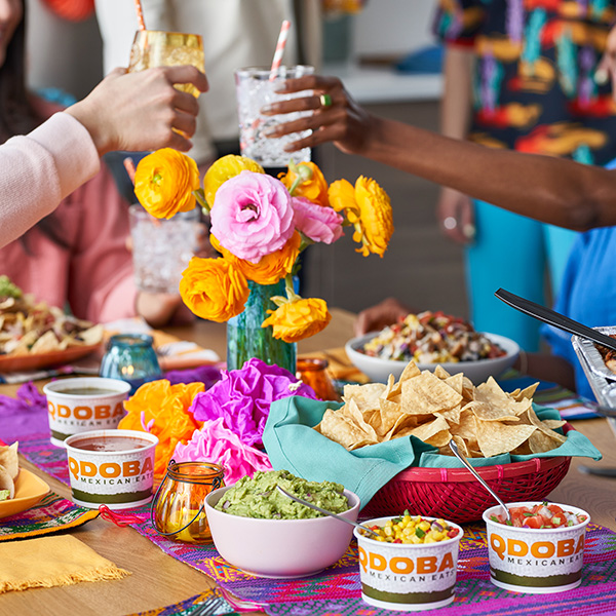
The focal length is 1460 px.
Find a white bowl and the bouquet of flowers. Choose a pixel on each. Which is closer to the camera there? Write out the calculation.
White bowl: at (455, 367), depth ≈ 196.3 cm
Bouquet of flowers: at (262, 230), depth ≈ 160.5 cm
Compare the depths: 160.5 < 196.3
Answer: bouquet of flowers
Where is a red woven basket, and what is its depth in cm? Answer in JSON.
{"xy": [466, 490], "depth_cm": 148.0}
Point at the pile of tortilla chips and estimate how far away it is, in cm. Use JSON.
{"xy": [440, 415], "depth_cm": 150.9}
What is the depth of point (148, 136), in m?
1.793
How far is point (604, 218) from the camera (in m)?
2.173
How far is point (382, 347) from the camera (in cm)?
206.4
